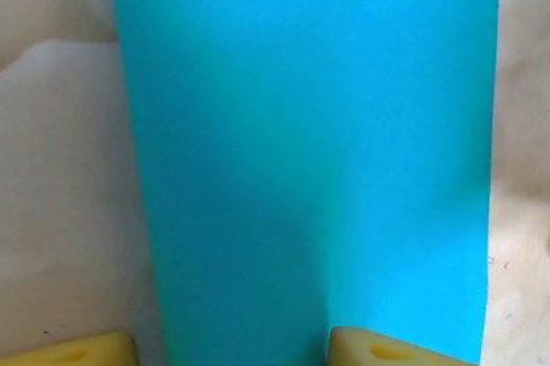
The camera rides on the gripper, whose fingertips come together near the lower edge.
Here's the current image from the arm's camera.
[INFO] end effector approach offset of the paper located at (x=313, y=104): 2 centimetres
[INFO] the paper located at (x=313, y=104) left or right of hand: right
